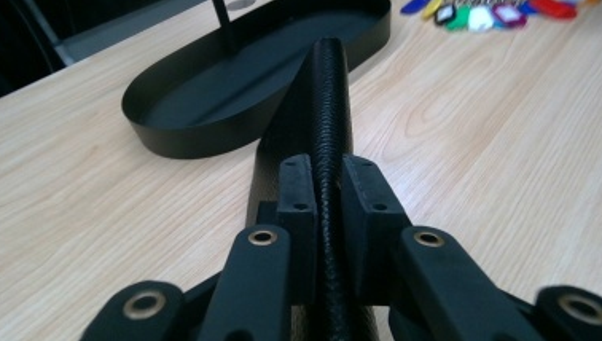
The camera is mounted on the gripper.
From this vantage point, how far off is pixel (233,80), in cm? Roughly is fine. About 35 cm from the camera.
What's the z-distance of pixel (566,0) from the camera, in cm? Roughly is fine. I'd estimate 34 cm.
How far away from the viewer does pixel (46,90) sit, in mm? Estimated at 407 mm.
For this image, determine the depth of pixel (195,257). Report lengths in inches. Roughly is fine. 8 in.
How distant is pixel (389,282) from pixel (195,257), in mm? Roughly 149 mm.
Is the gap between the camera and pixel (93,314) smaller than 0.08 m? no
